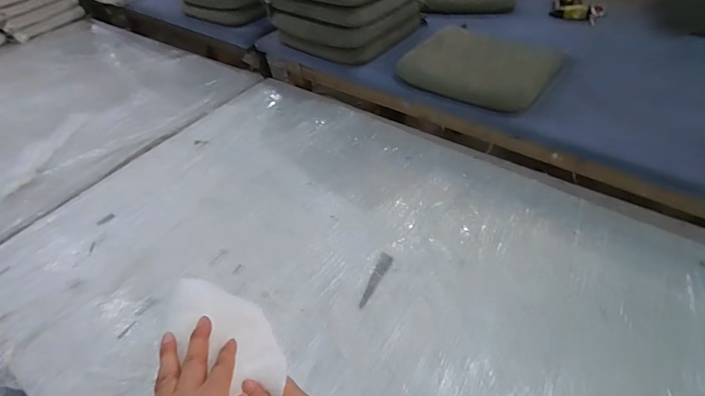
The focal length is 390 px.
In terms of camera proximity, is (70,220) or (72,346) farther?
(70,220)

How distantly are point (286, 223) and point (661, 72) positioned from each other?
1218 mm

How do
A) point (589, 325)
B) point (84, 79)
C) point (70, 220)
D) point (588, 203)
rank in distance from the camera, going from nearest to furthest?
point (589, 325)
point (588, 203)
point (70, 220)
point (84, 79)

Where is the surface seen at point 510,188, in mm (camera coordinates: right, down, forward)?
(452, -28, 1103)

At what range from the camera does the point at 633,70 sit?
1.216 metres

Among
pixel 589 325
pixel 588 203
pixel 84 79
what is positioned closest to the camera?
pixel 589 325

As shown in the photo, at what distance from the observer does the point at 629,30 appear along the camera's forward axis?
134.6cm

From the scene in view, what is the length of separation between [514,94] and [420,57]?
31.1 centimetres

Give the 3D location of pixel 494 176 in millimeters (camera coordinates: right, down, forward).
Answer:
(418, -64, 1141)

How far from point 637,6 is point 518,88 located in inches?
36.34

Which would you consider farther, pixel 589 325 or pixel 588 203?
pixel 588 203

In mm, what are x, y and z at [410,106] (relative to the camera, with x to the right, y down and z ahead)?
(197, -313, 1317)

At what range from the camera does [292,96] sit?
154.4cm

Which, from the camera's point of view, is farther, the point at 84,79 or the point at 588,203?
the point at 84,79

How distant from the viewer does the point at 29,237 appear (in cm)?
112.0

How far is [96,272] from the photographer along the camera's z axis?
3.275 feet

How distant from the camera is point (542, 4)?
1.564m

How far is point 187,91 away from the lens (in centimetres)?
159.1

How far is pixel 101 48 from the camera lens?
2038 mm

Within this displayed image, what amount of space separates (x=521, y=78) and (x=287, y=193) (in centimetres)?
73.8

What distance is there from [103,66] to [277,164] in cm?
128.9

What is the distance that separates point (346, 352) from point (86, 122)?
136.2cm

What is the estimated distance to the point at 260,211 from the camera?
1.095m
